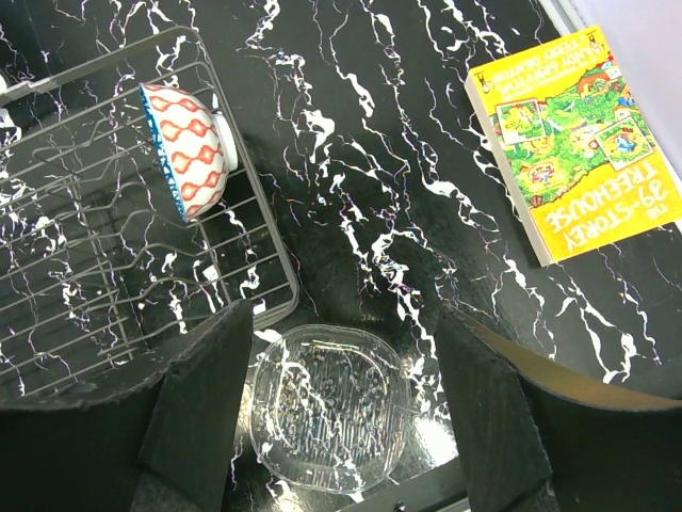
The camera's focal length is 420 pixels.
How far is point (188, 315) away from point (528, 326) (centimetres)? 32.9
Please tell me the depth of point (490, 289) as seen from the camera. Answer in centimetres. 39.3
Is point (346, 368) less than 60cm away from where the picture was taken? Yes.
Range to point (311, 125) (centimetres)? 43.0
